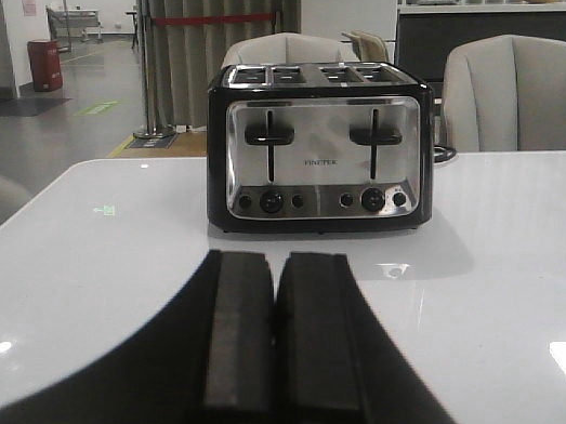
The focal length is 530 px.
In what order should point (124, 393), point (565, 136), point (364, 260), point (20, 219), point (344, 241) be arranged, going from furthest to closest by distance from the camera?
point (565, 136)
point (20, 219)
point (344, 241)
point (364, 260)
point (124, 393)

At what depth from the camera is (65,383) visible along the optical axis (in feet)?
0.230

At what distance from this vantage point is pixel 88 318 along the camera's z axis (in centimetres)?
47.8

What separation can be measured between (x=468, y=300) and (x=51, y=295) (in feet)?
1.277

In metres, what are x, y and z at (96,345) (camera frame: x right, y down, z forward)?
(-0.151, 0.108, 0.441)

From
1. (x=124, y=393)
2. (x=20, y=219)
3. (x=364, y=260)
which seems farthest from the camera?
(x=20, y=219)

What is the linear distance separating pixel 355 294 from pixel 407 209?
519mm

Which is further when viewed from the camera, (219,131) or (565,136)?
(565,136)

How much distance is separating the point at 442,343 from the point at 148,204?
439mm

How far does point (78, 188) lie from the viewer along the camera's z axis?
0.791 meters

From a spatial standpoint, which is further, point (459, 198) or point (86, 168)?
point (86, 168)

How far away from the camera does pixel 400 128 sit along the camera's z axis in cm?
57.5

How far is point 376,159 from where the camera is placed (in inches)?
23.21

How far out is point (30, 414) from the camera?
0.063m

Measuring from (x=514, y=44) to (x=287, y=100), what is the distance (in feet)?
3.546

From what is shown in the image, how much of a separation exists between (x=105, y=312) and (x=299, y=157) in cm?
25.3

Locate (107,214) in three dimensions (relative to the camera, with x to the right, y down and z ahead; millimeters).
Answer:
(-230, 3, 697)

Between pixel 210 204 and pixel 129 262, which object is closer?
pixel 129 262

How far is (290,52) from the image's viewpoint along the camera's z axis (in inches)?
60.62

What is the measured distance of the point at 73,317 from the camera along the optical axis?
0.480 meters

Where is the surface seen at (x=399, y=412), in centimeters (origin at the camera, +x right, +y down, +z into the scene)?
(1.5, 2.6, 7.3)

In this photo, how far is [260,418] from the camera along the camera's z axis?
0.244ft

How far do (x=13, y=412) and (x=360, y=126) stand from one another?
1.765 ft
